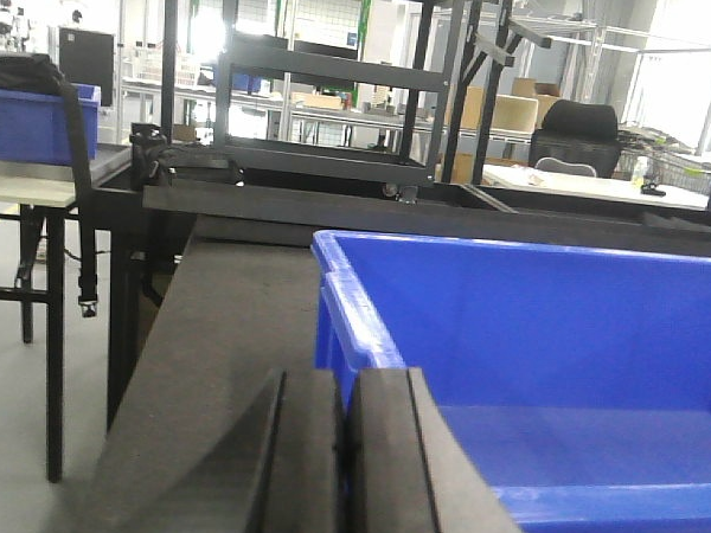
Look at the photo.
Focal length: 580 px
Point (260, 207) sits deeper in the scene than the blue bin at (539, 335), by 43 cm.
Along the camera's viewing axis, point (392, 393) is 10 cm out.
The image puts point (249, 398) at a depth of 56 cm.
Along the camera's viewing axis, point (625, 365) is 61 cm out.
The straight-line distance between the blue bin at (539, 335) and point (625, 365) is 10 cm.
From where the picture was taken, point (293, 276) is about 90 cm away.
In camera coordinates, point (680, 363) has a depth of 62 cm.
